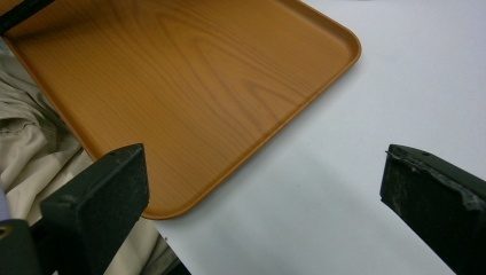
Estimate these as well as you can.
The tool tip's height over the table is 8.3 centimetres.
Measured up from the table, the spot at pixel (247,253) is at 0.0 centimetres.
